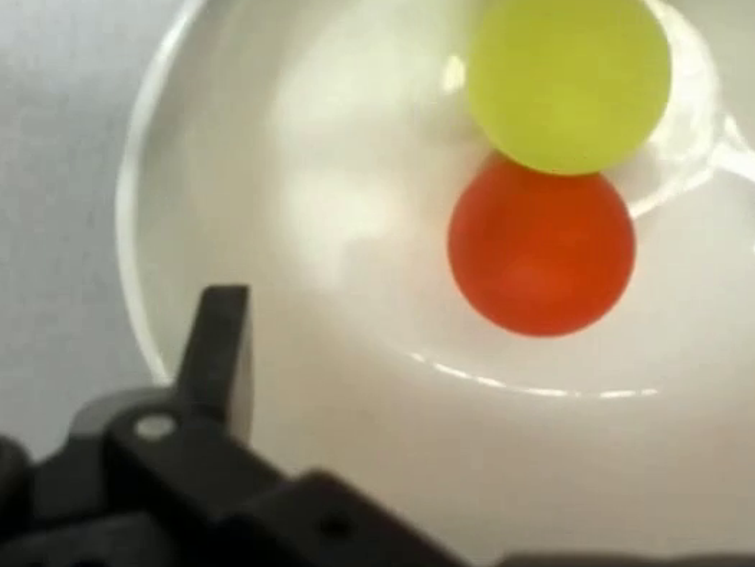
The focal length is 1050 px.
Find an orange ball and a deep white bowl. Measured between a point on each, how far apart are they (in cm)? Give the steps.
Orange ball: pixel (542, 253), depth ≈ 21.3 cm
Deep white bowl: pixel (294, 443), depth ≈ 21.1 cm
Difference in the image plane ≈ 6.3 cm
Depth difference = 21.3 − 21.1 = 0.2 cm
Straight-line distance = √(difference in the image plane² + depth difference²) = √(6.3² + 0.2²) = 6.3 cm
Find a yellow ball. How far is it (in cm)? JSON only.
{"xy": [567, 72], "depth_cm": 18.5}
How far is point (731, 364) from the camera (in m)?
0.23
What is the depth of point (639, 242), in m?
0.23
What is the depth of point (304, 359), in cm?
22.1
